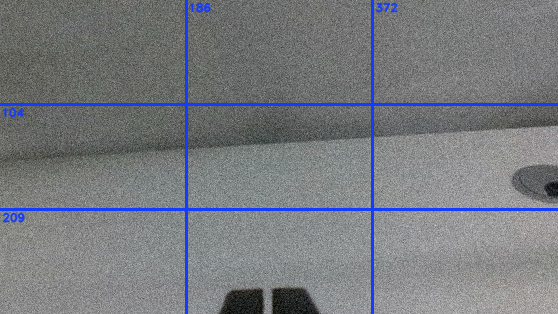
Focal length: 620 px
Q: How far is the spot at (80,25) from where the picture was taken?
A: ~53.6 cm.
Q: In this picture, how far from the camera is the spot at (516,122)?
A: ~62.8 cm.
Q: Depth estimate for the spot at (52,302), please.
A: ~39.7 cm.
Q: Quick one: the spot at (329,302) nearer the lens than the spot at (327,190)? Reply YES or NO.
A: YES.
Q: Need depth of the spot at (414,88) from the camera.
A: ~59.8 cm.
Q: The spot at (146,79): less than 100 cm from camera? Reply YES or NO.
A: YES.
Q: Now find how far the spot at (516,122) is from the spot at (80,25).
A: ~42.2 cm.
